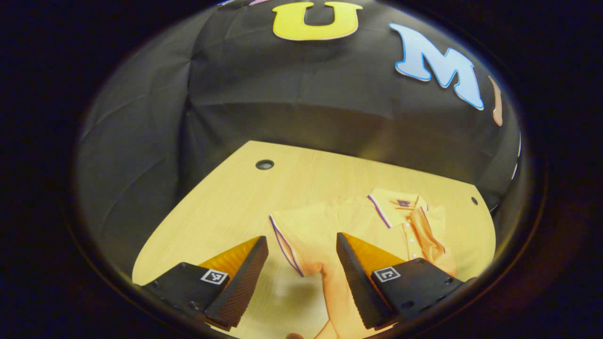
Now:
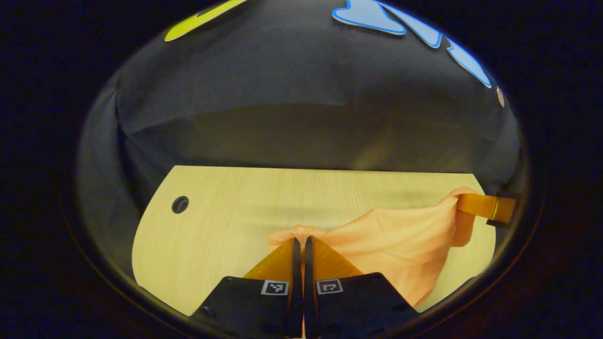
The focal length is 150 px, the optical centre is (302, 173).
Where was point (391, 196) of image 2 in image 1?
[413, 182]
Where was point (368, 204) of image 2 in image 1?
[400, 183]
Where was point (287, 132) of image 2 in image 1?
[359, 135]
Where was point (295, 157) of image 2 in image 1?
[358, 152]
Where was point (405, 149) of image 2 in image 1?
[421, 154]
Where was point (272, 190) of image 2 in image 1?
[344, 168]
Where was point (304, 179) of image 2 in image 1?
[362, 166]
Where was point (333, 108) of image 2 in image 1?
[386, 126]
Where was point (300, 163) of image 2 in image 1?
[360, 157]
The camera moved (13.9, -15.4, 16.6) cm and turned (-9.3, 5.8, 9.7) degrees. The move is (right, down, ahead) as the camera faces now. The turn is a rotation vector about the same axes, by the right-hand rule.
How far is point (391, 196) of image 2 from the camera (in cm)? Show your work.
In image 1: (413, 182)
Lens distortion: too large to triangulate
Estimated depth: about 28.4 cm
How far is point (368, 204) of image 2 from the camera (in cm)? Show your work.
In image 1: (400, 183)
Lens distortion: too large to triangulate
Estimated depth: about 27.5 cm
